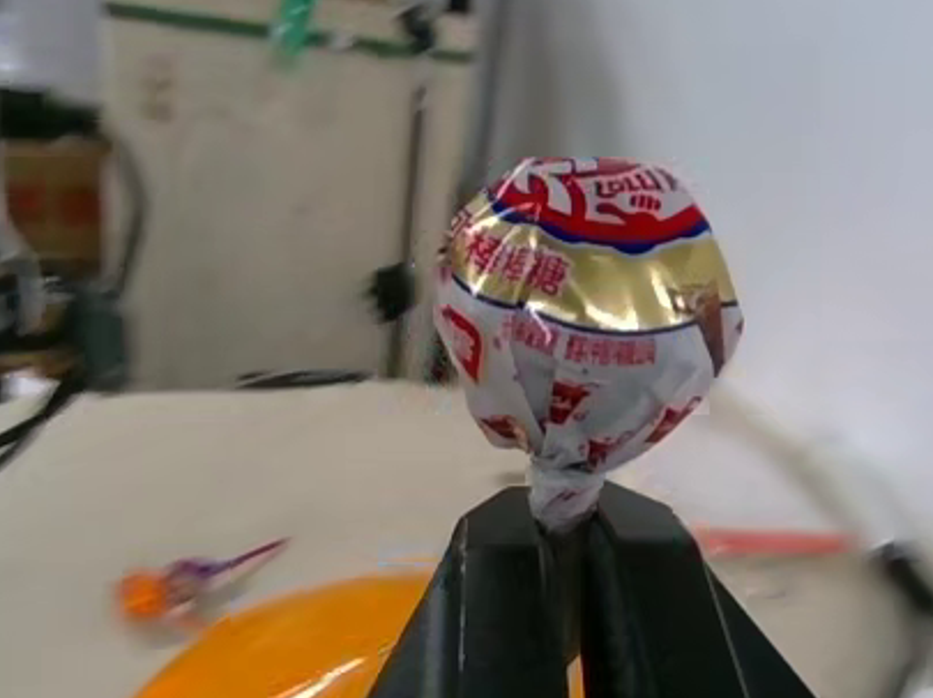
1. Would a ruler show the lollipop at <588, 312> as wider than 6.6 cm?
No
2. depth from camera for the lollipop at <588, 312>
The lollipop at <588, 312> sits about 7.8 cm away.
